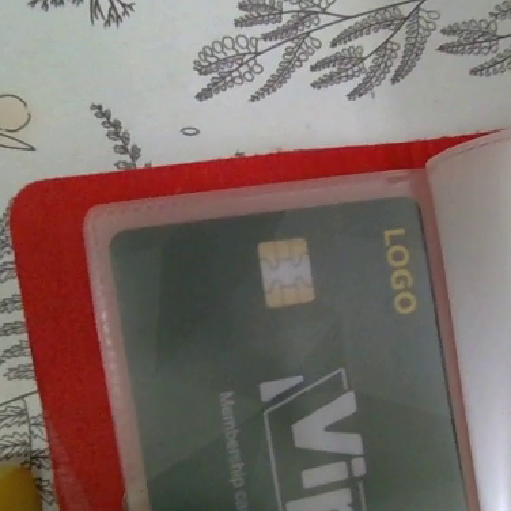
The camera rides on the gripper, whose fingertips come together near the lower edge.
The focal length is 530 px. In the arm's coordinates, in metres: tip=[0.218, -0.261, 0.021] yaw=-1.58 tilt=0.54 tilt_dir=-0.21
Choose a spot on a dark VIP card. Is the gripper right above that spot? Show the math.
Dark VIP card: pixel (296, 404)
Going straight down, the gripper lands at: (297, 489)
Gap right in the picture ≈ 0.000 m
Gap up in the picture ≈ 0.016 m
Picture right, in the arm's axes = (cos(yaw), sin(yaw)) = (cos(-1.58), sin(-1.58)) = (-0.009, -1.000)
Picture up, in the arm's axes = (-sin(yaw), cos(yaw)) = (1.000, -0.009)
Move = gap right × picture right + gap up × picture up = 0.000 × (-0.009, -1.000) + 0.016 × (1.000, -0.009) = (0.016, 0.000) m
New position = tip + move = (0.218, -0.261) + (0.016, 0.000) = (0.234, -0.261) m
Distance to move = √(0.016² + 0.000²) = 0.016 m
Lined up (within 0.02 m)? 0.016 < 0.02, so yes
